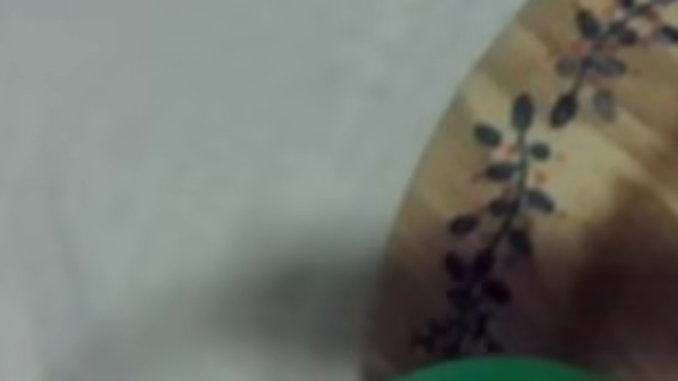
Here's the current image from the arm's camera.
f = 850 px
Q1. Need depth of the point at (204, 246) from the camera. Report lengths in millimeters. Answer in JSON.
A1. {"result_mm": 260}

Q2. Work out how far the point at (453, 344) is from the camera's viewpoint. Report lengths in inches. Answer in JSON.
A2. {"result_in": 8.7}

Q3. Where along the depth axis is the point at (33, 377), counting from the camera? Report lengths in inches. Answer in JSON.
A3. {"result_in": 11.5}

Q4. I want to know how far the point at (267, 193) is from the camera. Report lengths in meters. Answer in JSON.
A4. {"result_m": 0.251}

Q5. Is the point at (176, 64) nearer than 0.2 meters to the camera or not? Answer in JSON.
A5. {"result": false}

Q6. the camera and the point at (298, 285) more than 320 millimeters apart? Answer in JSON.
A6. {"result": false}

